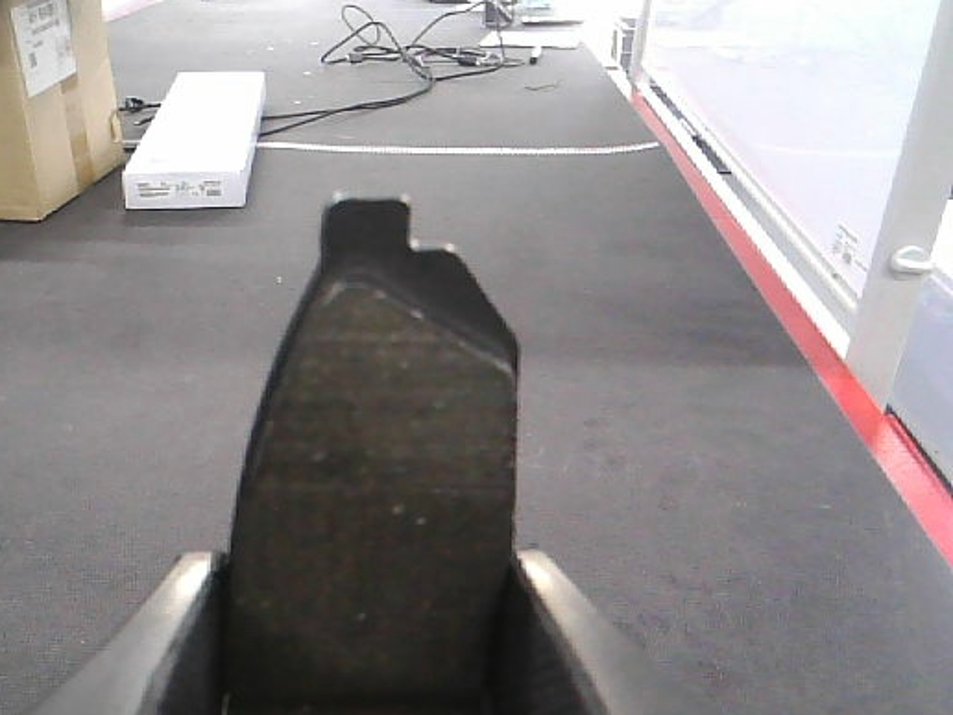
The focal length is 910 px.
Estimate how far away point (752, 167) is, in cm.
106.6
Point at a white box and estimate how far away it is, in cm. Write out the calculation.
Pixel: (191, 161)
Endpoints: (141, 140), (255, 140)
Span in pixels = 255 − 141 = 114 px
True span ≈ 14.4 cm
Distance from the camera = focal length × true span / span in pixels = 910 × 14.4 / 114 = 114.9 cm
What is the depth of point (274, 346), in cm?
76.3
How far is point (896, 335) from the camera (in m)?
0.706
